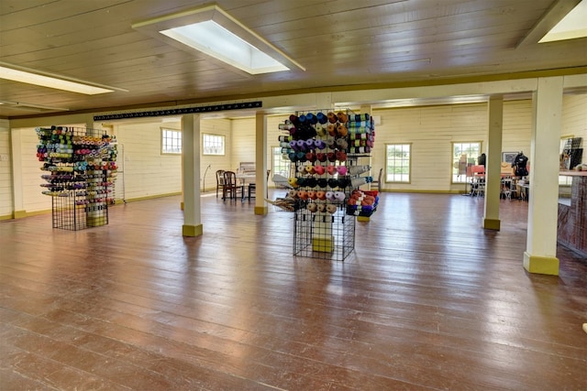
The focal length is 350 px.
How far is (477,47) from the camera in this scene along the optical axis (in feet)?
9.37

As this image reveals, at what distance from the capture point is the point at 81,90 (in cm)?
493

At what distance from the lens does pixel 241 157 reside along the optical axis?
1472 centimetres

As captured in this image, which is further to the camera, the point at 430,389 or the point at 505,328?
the point at 505,328

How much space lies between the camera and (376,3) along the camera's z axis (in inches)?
83.1

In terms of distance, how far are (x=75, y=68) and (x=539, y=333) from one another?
4.68 meters

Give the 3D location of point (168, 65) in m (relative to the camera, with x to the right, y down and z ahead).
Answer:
(-1.25, -1.30, 3.49)

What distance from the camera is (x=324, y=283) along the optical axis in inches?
134

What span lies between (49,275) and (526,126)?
514 inches

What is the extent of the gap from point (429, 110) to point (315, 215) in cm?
955

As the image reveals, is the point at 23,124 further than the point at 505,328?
Yes

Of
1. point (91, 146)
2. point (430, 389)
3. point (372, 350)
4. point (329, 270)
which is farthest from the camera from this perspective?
point (91, 146)

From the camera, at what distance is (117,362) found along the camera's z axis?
6.74ft

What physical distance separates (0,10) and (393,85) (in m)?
3.55

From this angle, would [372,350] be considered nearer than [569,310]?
Yes

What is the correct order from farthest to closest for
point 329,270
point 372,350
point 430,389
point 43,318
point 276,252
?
point 276,252, point 329,270, point 43,318, point 372,350, point 430,389

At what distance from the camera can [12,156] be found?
724 cm

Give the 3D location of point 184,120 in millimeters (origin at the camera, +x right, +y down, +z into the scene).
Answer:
(-1703, -1178, 5457)

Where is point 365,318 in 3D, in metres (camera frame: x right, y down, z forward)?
(0.55, 0.93, 2.64)

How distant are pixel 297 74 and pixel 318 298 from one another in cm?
236

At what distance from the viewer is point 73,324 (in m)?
2.53

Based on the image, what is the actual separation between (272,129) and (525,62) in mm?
11713

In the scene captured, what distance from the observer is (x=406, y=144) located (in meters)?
12.8
